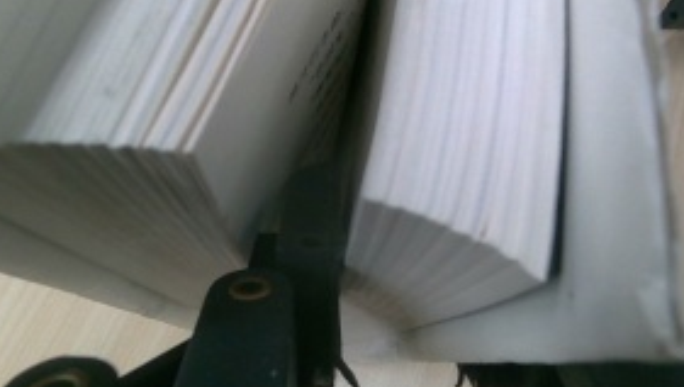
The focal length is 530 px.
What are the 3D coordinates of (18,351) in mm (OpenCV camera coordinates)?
(-173, 84, 281)

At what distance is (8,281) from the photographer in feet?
0.98

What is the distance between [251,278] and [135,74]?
0.03 meters

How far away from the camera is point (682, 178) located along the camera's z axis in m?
0.21

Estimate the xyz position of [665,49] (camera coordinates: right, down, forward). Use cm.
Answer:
(14.2, -6.3, 23.0)

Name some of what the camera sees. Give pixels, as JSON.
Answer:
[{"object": "book", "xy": [475, 86]}]

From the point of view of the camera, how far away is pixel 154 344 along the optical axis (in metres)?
0.26

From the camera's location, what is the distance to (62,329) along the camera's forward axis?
0.28m

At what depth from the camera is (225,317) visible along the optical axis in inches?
2.56

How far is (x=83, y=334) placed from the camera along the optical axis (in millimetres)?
273

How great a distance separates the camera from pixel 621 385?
5.6 centimetres

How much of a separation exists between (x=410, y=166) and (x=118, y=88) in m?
0.03

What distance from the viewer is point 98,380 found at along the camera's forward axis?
59 mm
